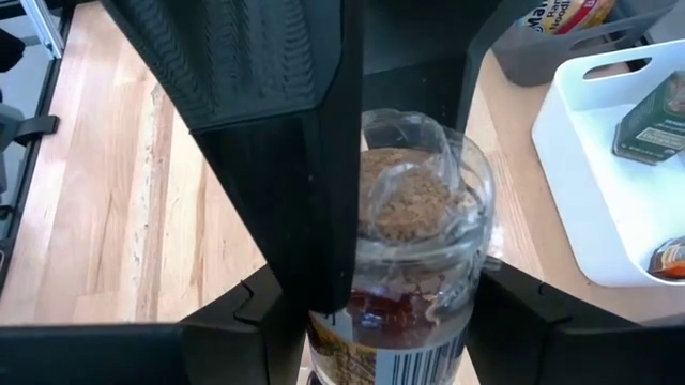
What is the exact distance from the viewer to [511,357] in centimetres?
7.0

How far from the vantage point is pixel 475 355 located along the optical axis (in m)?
0.085

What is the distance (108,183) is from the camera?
41.3 cm

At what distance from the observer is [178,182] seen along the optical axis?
0.402 meters

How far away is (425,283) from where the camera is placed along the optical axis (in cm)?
5.8

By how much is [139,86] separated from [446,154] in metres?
0.516

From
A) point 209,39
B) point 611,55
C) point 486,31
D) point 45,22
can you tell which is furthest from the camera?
point 45,22

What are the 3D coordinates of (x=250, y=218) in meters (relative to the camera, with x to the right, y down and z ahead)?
(-0.016, 0.004, 0.061)

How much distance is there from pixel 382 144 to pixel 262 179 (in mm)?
28

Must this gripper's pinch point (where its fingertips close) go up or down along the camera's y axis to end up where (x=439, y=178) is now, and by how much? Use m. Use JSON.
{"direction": "up", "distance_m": 0.022}

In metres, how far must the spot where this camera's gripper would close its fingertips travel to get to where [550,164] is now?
0.294

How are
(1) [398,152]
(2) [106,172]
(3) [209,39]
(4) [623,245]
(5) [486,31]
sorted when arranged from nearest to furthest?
1. (3) [209,39]
2. (1) [398,152]
3. (5) [486,31]
4. (4) [623,245]
5. (2) [106,172]

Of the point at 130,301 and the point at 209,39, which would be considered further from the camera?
the point at 130,301

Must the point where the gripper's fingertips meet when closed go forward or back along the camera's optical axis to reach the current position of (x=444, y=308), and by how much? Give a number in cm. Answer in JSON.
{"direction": "back", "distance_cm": 4.6}

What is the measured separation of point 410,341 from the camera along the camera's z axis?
6.4 cm

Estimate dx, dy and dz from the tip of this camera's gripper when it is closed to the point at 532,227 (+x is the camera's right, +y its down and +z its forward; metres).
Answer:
(0.171, 0.012, 0.223)

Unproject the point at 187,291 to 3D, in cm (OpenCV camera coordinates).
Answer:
(-15.8, 9.7, 35.1)

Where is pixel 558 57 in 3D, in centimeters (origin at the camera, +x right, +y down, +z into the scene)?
(21.6, -13.9, 34.6)

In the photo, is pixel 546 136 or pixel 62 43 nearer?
pixel 546 136

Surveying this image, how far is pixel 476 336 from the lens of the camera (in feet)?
0.274

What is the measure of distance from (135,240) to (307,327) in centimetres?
36.9

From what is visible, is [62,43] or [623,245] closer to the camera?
[623,245]

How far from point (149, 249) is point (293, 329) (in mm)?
358

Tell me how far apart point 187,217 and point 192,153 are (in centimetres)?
8.2

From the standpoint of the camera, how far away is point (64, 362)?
3.6 centimetres

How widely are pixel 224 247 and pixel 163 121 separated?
7.74 inches

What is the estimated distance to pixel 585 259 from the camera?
0.978 feet
